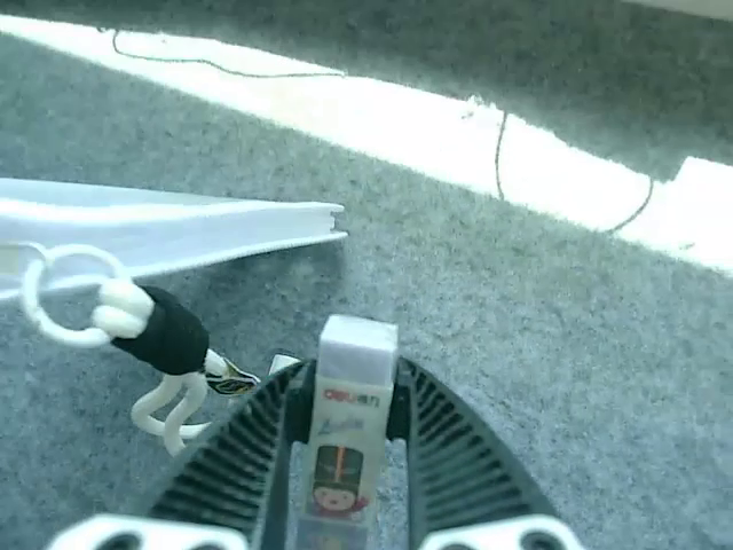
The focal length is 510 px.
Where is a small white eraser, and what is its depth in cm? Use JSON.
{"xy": [357, 348], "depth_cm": 11.6}
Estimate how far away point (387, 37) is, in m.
0.38
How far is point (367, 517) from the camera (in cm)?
12.4
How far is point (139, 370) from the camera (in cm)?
29.5
